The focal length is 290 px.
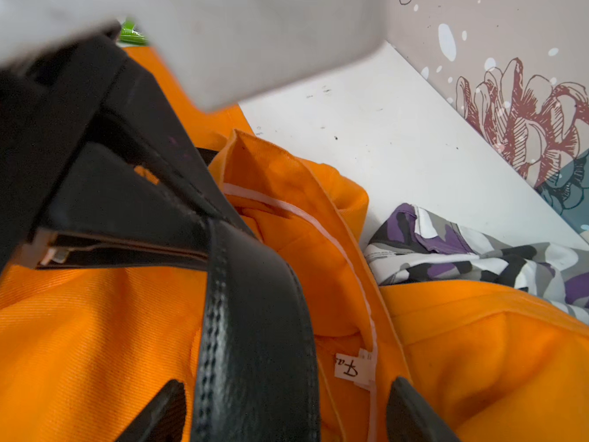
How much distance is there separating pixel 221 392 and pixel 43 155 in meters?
0.06

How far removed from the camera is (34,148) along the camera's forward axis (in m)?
0.06

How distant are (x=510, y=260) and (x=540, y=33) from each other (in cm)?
38.3

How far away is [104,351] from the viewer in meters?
0.16

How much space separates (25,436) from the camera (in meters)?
0.14

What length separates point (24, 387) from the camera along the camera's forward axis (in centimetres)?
15.1

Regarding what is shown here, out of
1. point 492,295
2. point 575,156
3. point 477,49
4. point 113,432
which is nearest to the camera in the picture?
point 113,432

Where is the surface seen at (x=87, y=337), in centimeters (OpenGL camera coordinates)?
(-11.3, -5.9, -15.6)

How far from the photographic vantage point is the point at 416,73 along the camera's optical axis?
22.35 inches

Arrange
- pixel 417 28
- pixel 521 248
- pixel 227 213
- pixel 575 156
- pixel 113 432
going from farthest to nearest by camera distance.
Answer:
pixel 417 28 > pixel 575 156 > pixel 521 248 > pixel 113 432 > pixel 227 213

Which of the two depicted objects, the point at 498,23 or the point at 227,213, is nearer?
the point at 227,213

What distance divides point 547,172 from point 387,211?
31.4 cm

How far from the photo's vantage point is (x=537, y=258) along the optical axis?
305 mm

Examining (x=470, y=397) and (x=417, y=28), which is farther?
(x=417, y=28)

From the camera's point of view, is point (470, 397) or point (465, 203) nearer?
point (470, 397)

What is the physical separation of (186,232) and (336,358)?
0.18 meters

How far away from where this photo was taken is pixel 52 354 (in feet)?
0.51

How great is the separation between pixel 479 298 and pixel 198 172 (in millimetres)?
228

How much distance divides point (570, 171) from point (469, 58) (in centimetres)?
23.8

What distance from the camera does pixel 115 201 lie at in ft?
0.24

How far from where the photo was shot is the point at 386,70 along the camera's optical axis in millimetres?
547

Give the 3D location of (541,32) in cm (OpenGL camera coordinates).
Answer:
(36.2, 25.8, -44.5)

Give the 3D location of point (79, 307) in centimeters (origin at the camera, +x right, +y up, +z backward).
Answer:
(-11.9, -4.4, -15.9)
